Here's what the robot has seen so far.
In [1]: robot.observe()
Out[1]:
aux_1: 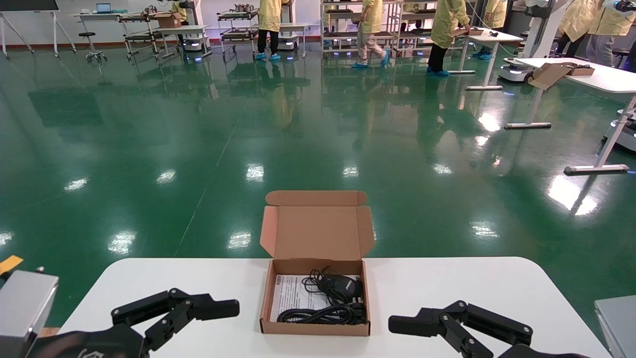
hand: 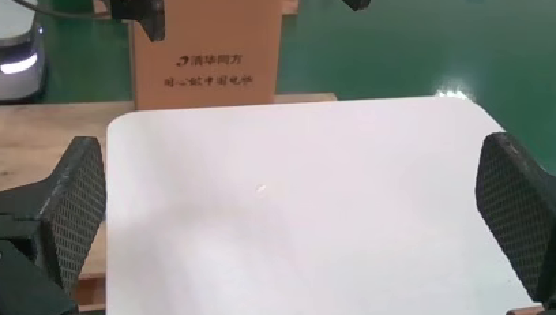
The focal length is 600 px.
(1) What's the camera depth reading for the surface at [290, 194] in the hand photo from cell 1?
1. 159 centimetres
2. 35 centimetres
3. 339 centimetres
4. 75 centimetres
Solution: 4.
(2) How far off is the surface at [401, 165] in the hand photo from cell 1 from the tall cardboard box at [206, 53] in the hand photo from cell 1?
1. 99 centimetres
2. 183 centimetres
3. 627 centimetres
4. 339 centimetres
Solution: 1.
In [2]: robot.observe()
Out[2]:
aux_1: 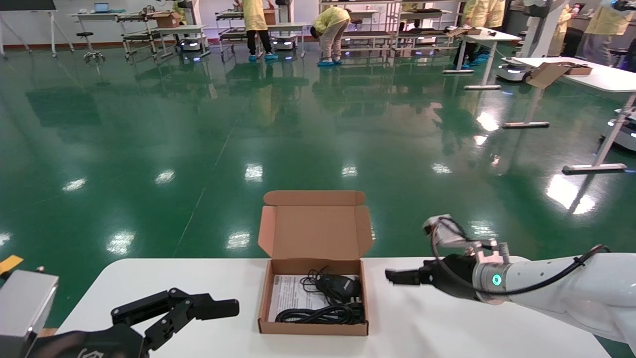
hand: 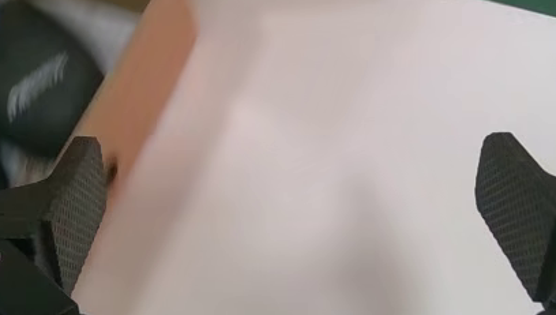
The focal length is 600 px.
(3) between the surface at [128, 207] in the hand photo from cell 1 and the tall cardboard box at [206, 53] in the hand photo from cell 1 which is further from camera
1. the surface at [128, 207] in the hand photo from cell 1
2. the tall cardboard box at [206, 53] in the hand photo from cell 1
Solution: 2.
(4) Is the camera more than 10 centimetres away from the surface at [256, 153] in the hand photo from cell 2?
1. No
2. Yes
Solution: 2.
